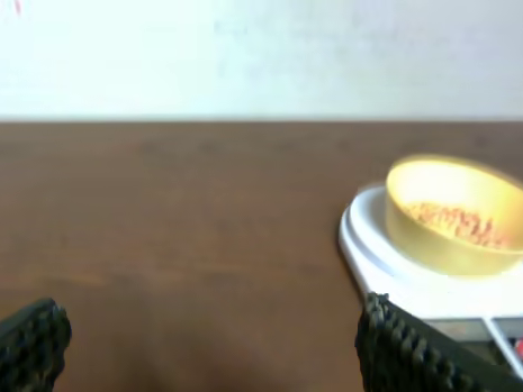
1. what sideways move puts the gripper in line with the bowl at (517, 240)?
right 24.1 centimeters
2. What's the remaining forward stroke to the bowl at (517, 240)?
17.1 centimeters
